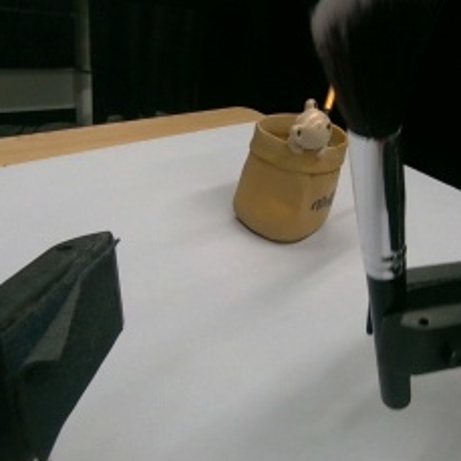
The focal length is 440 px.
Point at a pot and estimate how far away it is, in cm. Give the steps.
Position in the image: (292, 178)
Edges: (270, 240), (312, 101)
Apparent span = √((312 − 270)² + (240 − 101)²) = 145 px
Actual span ≈ 10.5 cm
Depth = focal length × actual span ÷ apparent span = 440 × 10.5 ÷ 145 = 31.9 cm
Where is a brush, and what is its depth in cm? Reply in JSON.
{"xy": [375, 172], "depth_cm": 10.7}
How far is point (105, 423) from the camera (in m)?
0.191
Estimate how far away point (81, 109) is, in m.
1.669
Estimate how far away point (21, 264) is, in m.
0.263
